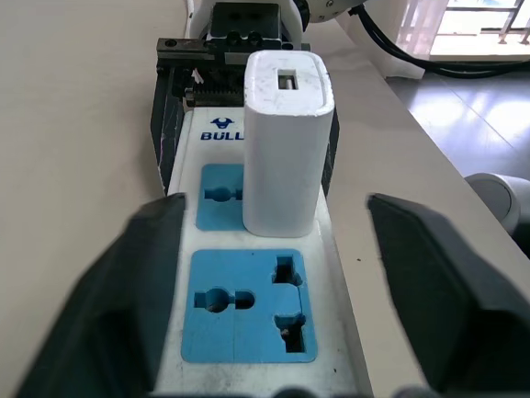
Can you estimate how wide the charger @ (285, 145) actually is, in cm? approx. 2.4 cm
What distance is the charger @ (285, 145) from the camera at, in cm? approx. 10.0 cm
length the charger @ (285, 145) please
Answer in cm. approx. 6.5 cm
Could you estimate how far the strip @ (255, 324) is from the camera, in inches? approx. 3.9 in
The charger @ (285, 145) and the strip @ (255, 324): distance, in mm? approx. 50 mm
